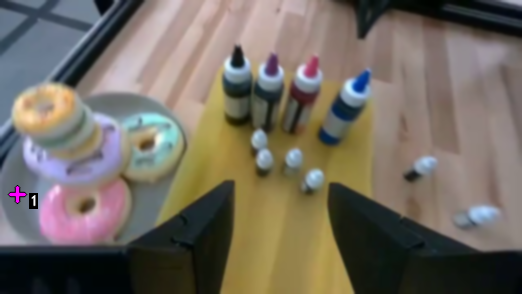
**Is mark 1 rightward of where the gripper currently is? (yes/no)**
no

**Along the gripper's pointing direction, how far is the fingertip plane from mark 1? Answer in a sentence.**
Looking down the gripper's axis, the fingertips are behind mark 1 by 144 mm.

